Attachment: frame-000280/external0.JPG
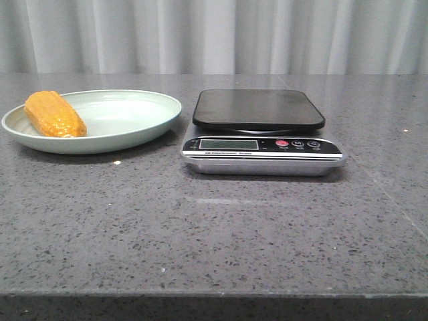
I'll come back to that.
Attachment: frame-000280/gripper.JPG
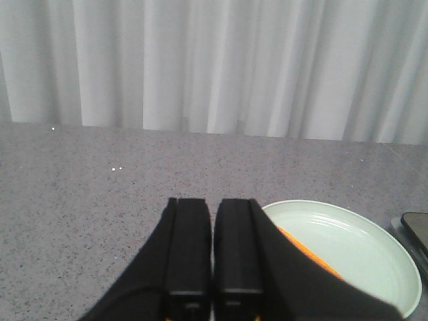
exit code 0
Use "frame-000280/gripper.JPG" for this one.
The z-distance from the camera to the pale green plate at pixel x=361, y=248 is 41.9 centimetres.
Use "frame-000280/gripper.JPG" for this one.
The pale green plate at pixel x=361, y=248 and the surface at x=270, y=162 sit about 26.0 centimetres from each other.
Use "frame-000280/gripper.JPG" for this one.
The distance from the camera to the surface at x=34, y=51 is 67.1 centimetres.
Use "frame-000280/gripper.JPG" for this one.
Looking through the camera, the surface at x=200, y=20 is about 66.5 centimetres away.
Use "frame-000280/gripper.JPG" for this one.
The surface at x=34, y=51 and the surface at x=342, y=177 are 65.3 centimetres apart.
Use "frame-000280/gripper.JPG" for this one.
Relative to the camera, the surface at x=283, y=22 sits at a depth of 66.3 centimetres.
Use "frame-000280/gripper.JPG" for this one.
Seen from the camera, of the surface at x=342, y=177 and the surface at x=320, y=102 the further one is the surface at x=320, y=102.
